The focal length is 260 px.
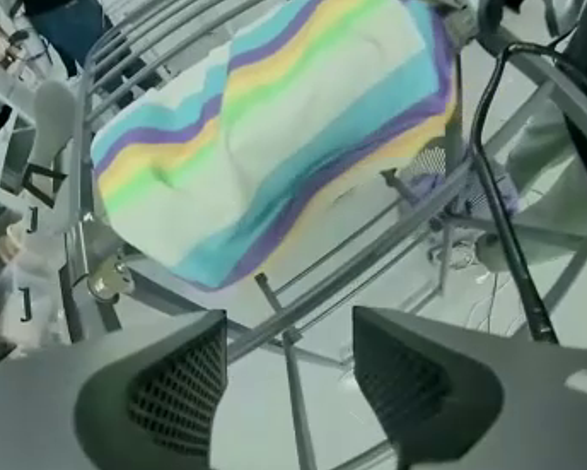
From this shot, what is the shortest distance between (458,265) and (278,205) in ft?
3.10

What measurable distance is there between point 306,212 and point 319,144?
6.4cm

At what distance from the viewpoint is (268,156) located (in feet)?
0.65

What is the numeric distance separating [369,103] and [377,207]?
35.37 inches

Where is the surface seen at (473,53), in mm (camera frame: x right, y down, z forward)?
(1120, -1057, 1138)

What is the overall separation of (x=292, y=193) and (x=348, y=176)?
57 mm

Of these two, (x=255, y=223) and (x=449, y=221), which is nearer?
(x=255, y=223)

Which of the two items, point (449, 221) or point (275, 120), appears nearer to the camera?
point (275, 120)

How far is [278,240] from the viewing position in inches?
9.24

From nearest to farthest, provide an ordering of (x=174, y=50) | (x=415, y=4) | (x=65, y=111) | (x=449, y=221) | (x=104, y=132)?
(x=415, y=4) → (x=104, y=132) → (x=174, y=50) → (x=449, y=221) → (x=65, y=111)

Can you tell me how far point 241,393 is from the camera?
3.233ft

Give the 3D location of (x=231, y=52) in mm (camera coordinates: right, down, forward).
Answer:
(-63, -180, 213)

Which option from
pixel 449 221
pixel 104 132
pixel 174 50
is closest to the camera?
pixel 104 132

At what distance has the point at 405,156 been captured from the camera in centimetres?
24.0

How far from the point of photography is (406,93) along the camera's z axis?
0.19m

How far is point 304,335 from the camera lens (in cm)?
99.0

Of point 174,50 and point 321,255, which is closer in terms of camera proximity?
point 174,50

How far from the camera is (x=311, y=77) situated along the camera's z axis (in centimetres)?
18.2

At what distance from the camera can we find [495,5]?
0.11 metres

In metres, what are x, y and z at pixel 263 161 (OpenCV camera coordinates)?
(-0.024, -0.058, 0.198)

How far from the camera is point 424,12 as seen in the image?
0.17m

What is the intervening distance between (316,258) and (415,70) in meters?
0.91

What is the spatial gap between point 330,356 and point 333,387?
116mm
